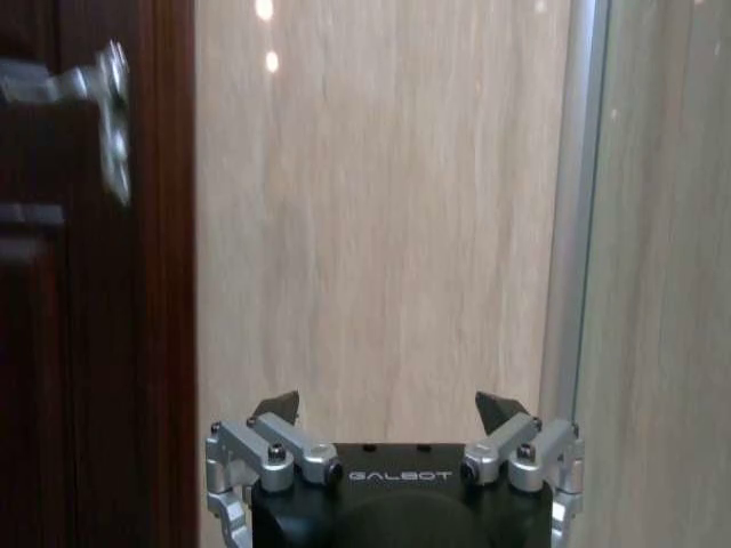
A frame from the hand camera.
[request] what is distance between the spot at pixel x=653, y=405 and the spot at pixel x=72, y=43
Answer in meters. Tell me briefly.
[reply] About 0.984 metres apart.
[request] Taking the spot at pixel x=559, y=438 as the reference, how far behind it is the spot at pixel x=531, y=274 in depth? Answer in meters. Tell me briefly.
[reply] Approximately 0.413 metres.
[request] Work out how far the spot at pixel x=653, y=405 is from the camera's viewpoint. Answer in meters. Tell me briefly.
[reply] Roughly 0.641 metres from the viewpoint.
